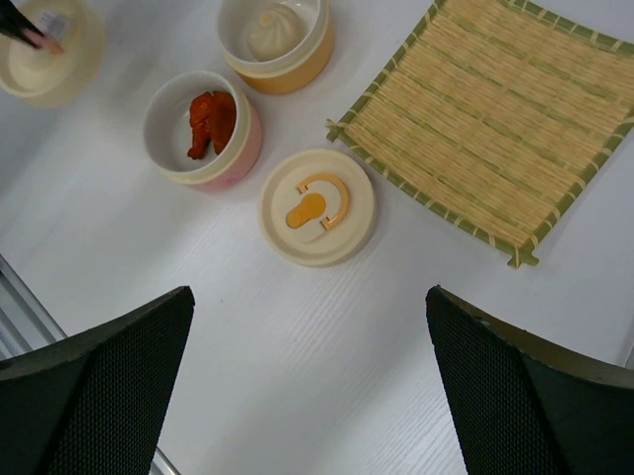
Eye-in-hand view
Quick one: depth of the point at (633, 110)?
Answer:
Looks like 0.323 meters.
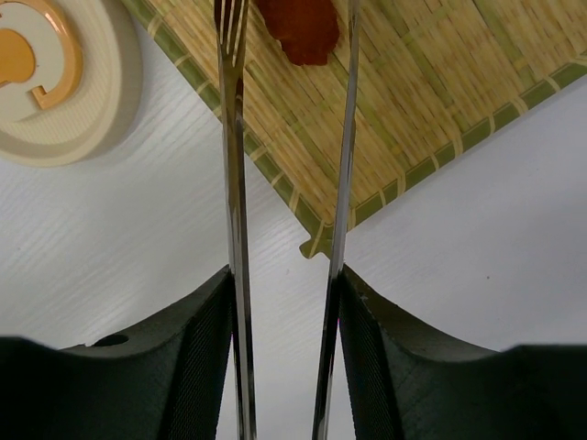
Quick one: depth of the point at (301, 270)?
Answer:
Looks like 0.231 meters.
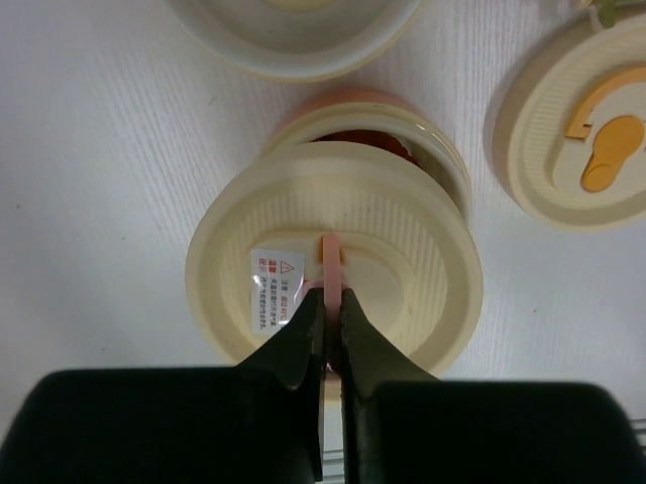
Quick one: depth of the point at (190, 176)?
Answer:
Looks like 0.234 meters.
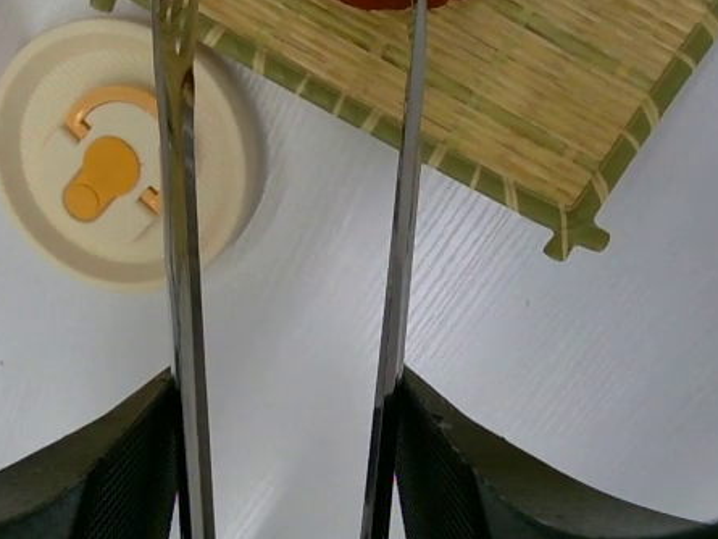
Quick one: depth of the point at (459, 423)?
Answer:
Looks like 0.106 meters.
